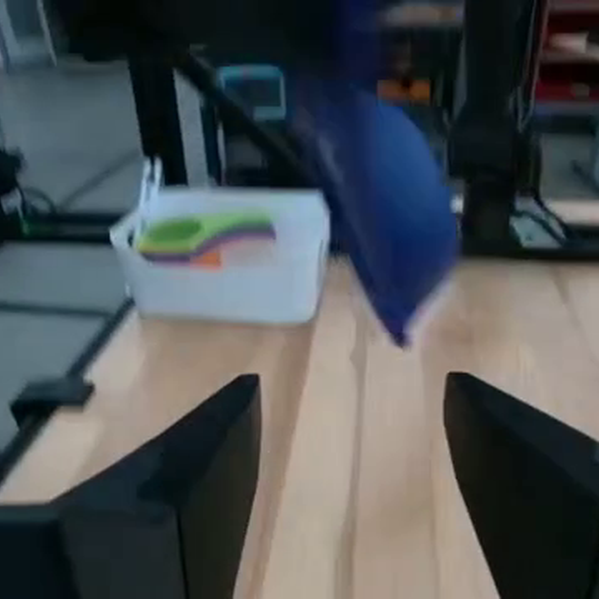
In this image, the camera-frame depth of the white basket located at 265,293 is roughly forty-eight centimetres.
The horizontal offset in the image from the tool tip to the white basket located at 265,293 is four centimetres left.
